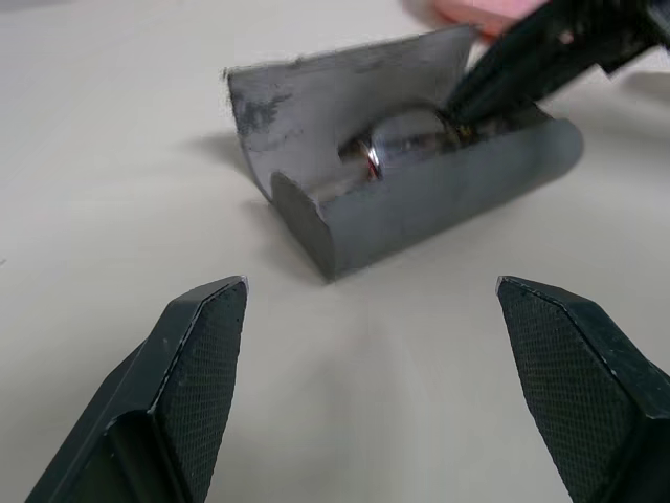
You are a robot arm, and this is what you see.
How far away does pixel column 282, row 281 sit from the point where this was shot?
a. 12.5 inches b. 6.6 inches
b. 6.6 inches
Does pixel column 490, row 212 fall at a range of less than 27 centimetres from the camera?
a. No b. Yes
b. Yes
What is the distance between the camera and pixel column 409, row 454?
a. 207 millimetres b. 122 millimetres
b. 122 millimetres
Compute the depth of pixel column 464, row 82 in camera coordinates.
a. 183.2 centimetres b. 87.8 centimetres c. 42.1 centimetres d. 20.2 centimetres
d. 20.2 centimetres
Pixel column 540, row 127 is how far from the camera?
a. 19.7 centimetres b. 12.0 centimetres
a. 19.7 centimetres
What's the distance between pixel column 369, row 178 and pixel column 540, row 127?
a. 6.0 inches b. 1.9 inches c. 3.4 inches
c. 3.4 inches
